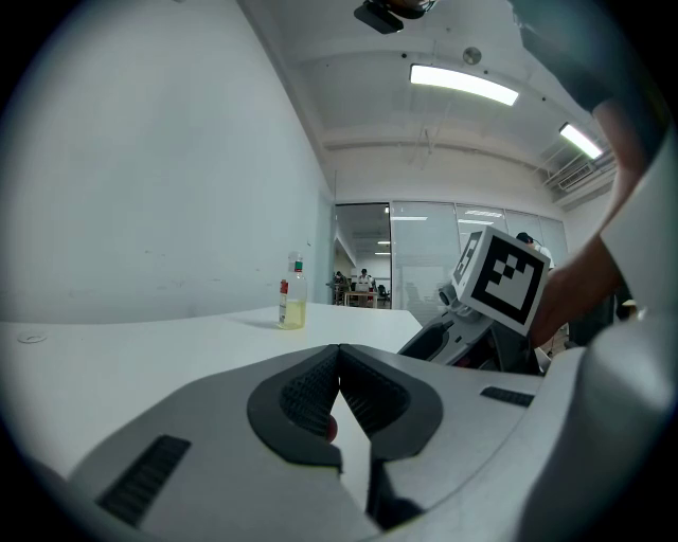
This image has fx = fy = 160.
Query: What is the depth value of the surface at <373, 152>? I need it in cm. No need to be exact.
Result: 232 centimeters
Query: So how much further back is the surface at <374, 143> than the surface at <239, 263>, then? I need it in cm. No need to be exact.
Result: 151 centimeters
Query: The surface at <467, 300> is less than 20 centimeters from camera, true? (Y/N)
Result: Y
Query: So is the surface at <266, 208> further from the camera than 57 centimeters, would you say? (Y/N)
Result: Y
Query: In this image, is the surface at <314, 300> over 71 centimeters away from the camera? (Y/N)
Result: Y
